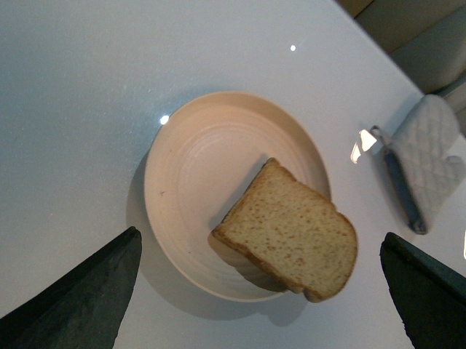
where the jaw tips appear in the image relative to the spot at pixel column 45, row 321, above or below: Above.
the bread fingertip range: 21.2 centimeters.
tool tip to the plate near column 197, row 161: 22.6 centimeters.
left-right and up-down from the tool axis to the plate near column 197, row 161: Left by 4.7 centimeters, then down by 7.3 centimeters.
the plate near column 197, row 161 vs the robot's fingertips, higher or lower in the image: Higher.
